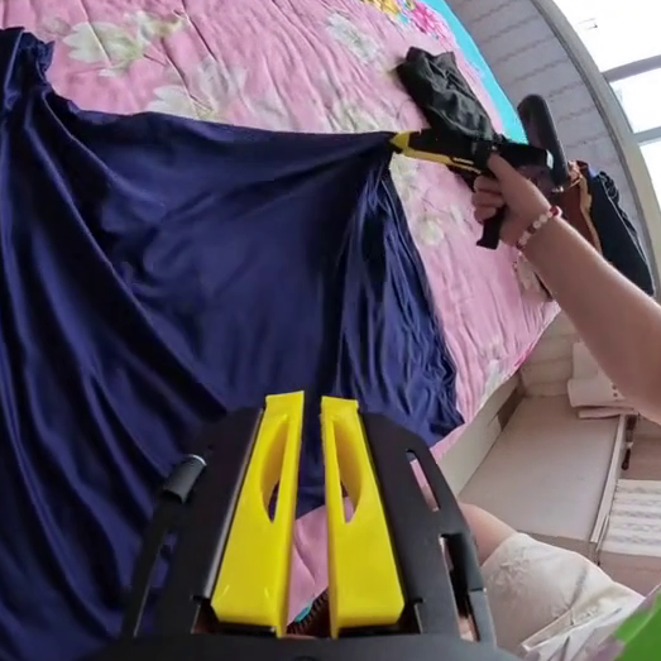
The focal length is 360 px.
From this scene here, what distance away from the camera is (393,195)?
1.702ft

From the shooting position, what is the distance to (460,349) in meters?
0.565

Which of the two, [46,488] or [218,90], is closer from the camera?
[46,488]

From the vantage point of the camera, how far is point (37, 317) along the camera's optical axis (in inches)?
8.31

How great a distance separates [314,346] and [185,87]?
0.329 m

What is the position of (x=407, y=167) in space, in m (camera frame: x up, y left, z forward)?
(0.278, -0.128, 0.570)

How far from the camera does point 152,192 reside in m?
0.288

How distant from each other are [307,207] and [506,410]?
2093 millimetres

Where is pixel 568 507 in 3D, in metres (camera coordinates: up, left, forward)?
(-0.704, -1.029, 1.186)

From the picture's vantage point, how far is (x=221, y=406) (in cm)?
28.7

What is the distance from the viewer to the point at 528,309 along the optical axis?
811 mm

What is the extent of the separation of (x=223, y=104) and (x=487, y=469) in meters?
1.920

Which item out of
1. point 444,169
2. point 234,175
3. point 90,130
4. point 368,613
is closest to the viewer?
point 368,613

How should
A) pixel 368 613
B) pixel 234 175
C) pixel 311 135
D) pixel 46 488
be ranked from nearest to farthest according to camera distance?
pixel 368 613 → pixel 46 488 → pixel 234 175 → pixel 311 135

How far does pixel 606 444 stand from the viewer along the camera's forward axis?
54.99 inches

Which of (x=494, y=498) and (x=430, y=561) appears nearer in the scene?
(x=430, y=561)

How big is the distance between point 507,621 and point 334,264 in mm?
538

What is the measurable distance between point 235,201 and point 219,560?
342 millimetres

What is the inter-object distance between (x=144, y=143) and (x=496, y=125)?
3.495 feet

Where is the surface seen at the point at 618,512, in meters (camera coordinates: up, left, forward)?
(-0.679, -1.200, 1.037)

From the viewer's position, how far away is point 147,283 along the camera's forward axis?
0.271 metres

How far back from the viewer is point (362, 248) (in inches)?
17.38

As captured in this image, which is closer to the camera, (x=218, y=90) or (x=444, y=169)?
(x=218, y=90)
